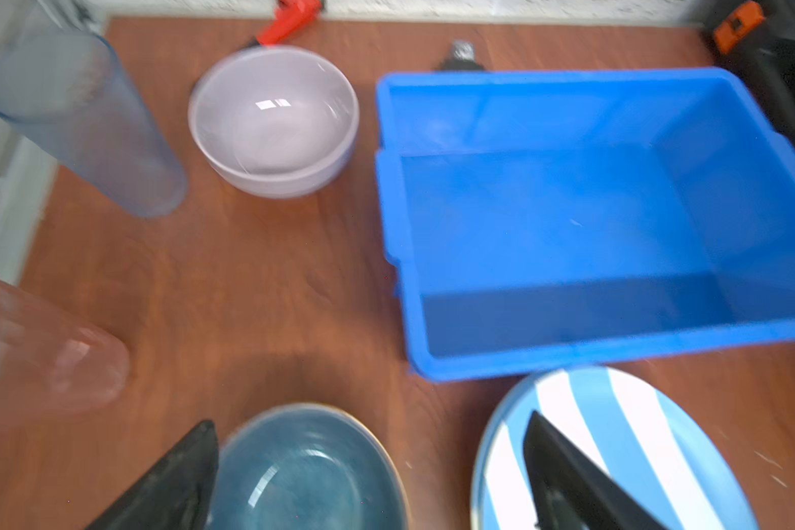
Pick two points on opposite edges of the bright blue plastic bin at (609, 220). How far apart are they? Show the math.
Actual size ≈ 24.6 cm
Edges: (605, 72), (637, 357)
Apparent size = sqrt((637 - 605)^2 + (357 - 72)^2) = 287 px
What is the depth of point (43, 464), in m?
0.261
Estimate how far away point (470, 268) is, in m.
0.338
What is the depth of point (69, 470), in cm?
26.0
